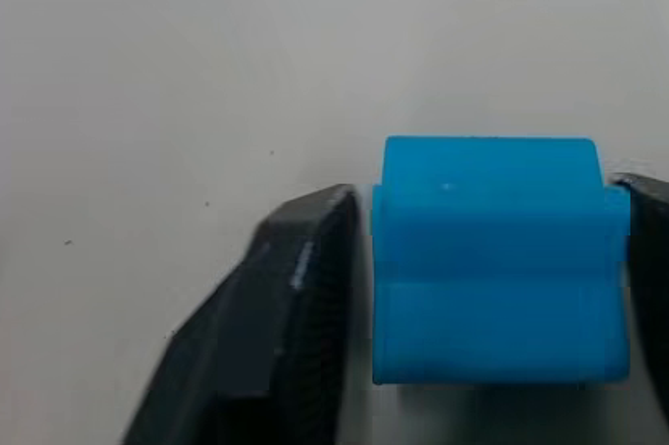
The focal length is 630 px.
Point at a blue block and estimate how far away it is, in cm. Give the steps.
Location: (500, 234)
Opposite edges: (374, 260), (623, 260)
Size in the image = 623 − 374 = 249 px
True size ≈ 3.1 cm
Distance from the camera = focal length × true size / size in the image = 630 × 3.1 / 249 = 7.8 cm
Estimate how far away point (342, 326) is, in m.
0.093
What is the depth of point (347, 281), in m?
0.097
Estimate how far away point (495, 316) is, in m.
0.079
